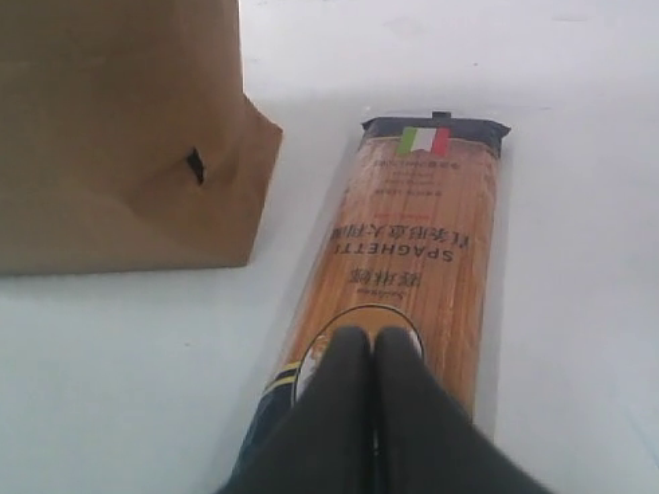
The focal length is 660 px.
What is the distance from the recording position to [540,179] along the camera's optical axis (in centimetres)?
39.7

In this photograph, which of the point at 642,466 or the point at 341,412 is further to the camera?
the point at 642,466

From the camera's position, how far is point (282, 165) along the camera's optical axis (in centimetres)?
44.5

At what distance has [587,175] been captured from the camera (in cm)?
39.3

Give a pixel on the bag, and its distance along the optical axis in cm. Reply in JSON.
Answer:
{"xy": [79, 97], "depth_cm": 29.3}

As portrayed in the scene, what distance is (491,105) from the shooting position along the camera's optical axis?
1.536 feet

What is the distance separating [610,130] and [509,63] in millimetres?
118

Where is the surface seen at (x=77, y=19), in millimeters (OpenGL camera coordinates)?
(-103, 94, -273)

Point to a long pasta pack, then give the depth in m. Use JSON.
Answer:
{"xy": [407, 246], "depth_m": 0.331}

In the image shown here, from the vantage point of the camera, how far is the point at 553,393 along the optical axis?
0.284 m

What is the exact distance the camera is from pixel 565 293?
32.6cm

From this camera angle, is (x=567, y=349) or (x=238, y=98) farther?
(x=238, y=98)

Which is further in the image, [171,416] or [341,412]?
[171,416]

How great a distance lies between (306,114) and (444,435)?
42.8 cm

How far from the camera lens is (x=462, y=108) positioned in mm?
470

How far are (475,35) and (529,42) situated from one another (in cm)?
4.8

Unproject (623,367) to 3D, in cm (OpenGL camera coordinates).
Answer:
(12.8, -5.2, -29.0)

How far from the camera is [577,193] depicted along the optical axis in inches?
15.02

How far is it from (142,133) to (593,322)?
0.761ft
